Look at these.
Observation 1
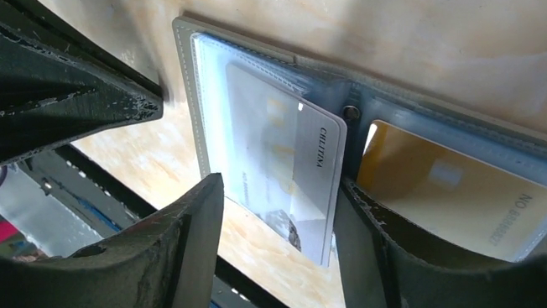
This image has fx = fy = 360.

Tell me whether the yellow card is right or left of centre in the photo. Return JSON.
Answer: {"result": "right"}
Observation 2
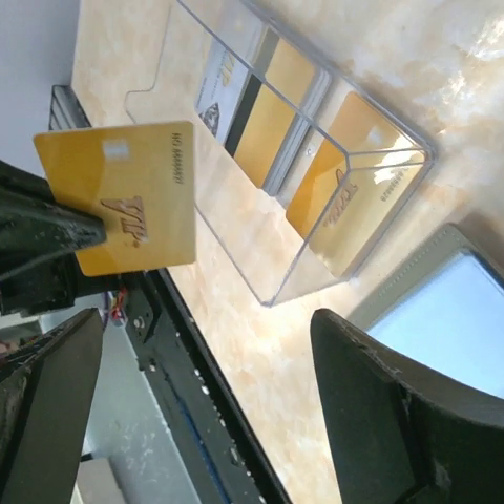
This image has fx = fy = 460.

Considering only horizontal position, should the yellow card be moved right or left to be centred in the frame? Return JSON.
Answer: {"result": "right"}
